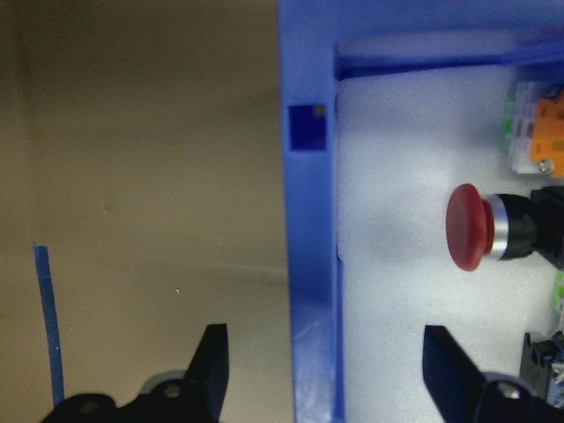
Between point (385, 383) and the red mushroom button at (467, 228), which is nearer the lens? the red mushroom button at (467, 228)
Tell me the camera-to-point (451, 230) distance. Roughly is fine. around 7 inches
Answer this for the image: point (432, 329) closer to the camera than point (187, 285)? yes
